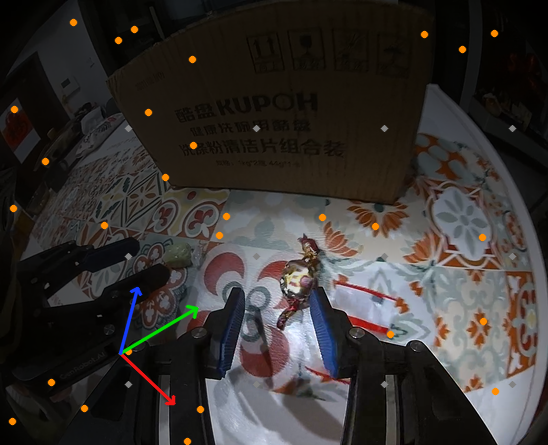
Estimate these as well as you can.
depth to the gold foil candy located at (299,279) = 5 in.
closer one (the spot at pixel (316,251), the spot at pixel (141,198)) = The spot at pixel (316,251).
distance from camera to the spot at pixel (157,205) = 9 in.
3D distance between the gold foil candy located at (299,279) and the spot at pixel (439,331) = 4 in.
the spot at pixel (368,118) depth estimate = 4 in.
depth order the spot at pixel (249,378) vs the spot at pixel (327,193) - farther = The spot at pixel (327,193).
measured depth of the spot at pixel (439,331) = 4 in.
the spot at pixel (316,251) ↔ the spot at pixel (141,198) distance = 9 in.
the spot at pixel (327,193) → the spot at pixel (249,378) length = 6 in.
